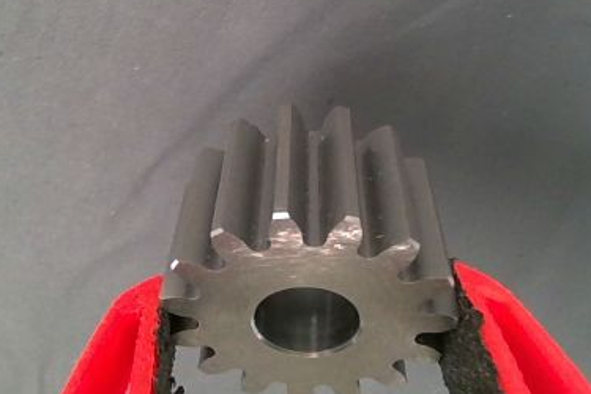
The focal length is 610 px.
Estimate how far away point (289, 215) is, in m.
0.075
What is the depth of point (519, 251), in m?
0.196
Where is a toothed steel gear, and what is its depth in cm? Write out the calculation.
Location: (311, 273)
Edge pixels: (170, 253), (445, 253)
Size in the image = 445 - 170 = 275 px
Real size ≈ 3.7 cm
Distance from the camera = focal length * real size / size in the image = 610 * 3.7 / 275 = 8.2 cm
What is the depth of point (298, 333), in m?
0.093
